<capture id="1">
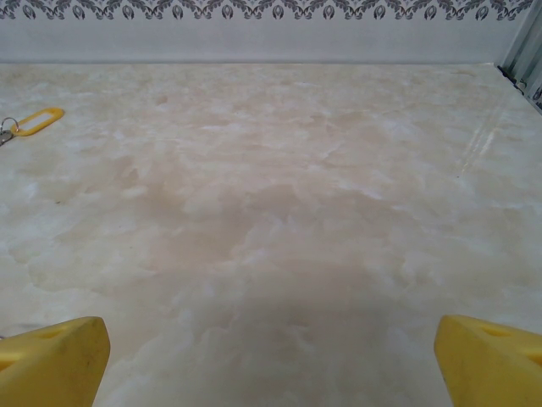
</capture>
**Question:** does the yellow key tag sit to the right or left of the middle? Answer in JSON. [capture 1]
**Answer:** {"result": "left"}

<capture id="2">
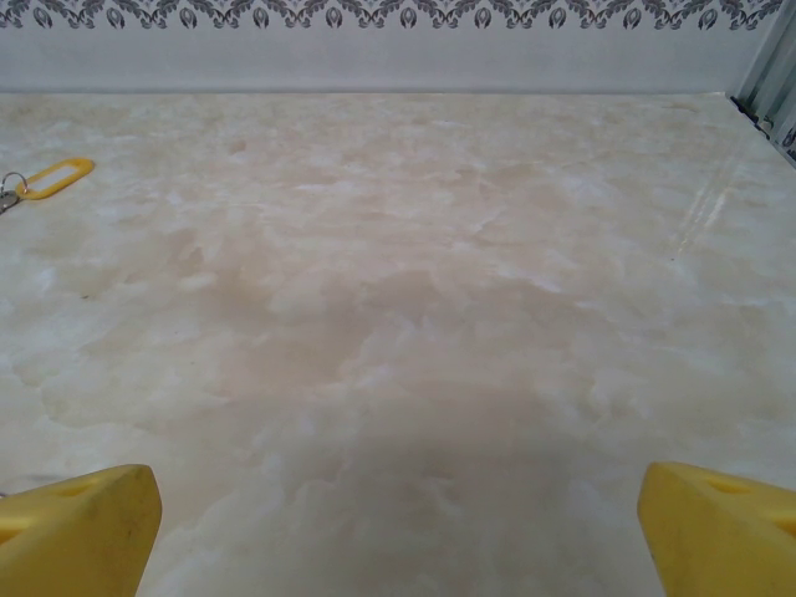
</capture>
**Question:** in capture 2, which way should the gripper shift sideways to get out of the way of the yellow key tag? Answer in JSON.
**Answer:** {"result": "right"}

